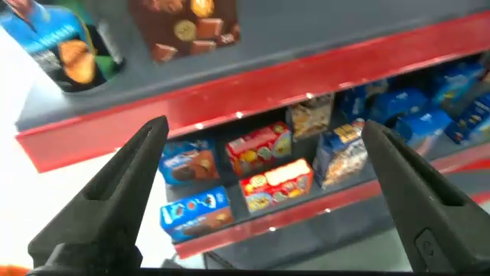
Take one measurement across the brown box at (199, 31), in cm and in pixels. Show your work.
Physical size ≈ 9.1 cm
Edges: (140, 31), (239, 31)
Size in the image = 239 - 140 = 99 px
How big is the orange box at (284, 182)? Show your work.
Physical size ≈ 15.4 cm
Edges: (245, 197), (312, 172)
Size in the image = √((312 - 245)² + (197 - 172)²) = 72 px
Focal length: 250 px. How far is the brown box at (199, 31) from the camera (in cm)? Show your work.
Distance from the camera = focal length × physical size / size in the image = 250 × 9.1 / 99 = 23.0 cm
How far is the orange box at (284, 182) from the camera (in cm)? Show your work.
Distance from the camera = focal length × physical size / size in the image = 250 × 15.4 / 72 = 53.5 cm
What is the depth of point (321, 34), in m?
0.255
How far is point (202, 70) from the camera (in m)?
0.237
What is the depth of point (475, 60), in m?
0.622
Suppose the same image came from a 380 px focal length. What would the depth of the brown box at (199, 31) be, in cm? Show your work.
Distance from the camera = focal length × physical size / size in the image = 380 × 9.1 / 99 = 34.9 cm
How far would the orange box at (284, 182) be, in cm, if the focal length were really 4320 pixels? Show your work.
Distance from the camera = focal length × physical size / size in the image = 4320 × 15.4 / 72 = 924.0 cm
